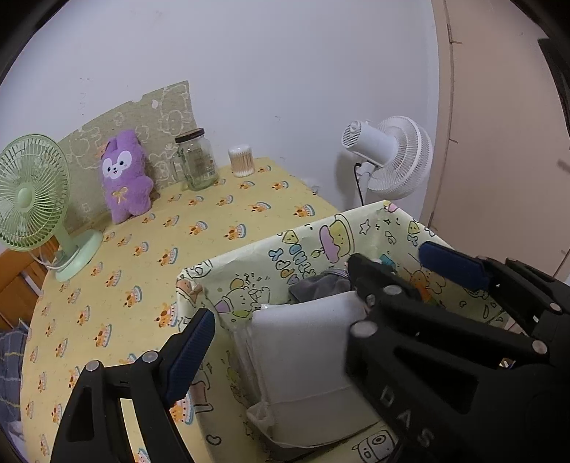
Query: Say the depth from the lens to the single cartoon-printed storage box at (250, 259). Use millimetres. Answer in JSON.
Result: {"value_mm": 159}
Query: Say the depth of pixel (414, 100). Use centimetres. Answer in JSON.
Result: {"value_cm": 73.0}
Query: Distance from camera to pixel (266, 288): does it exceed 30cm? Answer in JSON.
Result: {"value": false}
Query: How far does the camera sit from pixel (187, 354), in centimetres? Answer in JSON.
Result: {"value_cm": 7.4}
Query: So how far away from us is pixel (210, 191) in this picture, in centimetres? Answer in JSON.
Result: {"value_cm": 48.5}
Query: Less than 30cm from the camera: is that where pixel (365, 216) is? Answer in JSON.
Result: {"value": true}
